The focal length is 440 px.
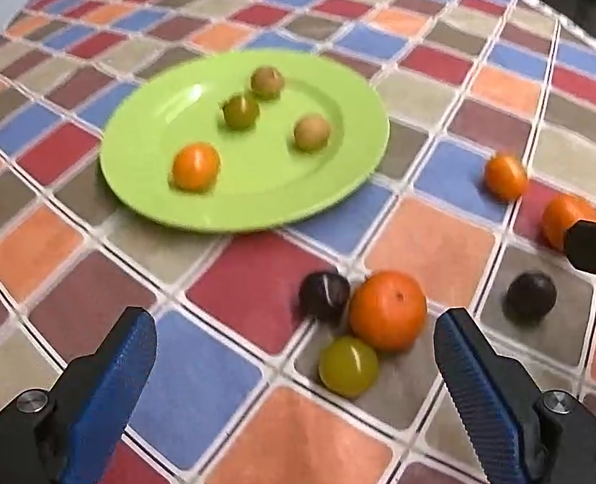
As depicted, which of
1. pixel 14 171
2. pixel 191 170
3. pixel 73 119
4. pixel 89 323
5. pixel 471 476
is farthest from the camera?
pixel 73 119

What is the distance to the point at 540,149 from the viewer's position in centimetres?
32.5

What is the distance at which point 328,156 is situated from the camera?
310mm

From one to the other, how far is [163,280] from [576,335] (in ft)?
0.822

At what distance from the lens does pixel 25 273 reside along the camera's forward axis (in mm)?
262

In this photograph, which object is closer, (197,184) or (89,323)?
(89,323)

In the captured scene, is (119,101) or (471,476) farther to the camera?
(119,101)

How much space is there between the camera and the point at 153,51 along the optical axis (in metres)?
0.447

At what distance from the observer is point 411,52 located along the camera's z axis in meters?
0.425

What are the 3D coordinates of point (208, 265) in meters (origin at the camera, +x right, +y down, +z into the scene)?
(-0.054, 0.015, 0.266)

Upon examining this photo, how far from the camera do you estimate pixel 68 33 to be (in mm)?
509

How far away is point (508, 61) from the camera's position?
0.419 m

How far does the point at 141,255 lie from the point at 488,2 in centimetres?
58.0

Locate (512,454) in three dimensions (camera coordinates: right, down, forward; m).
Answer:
(0.039, 0.041, 0.069)

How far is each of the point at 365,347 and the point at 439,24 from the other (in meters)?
0.434

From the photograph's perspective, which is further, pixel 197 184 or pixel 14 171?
pixel 14 171

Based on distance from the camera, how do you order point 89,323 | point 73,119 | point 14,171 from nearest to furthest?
point 89,323
point 14,171
point 73,119

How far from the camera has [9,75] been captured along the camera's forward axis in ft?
1.463

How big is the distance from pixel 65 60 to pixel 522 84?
0.524 meters

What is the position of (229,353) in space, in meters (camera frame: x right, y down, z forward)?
(-0.036, 0.060, 0.229)

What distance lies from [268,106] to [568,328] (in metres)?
0.281

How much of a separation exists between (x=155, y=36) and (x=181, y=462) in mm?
465

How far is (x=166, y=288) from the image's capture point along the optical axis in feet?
0.838
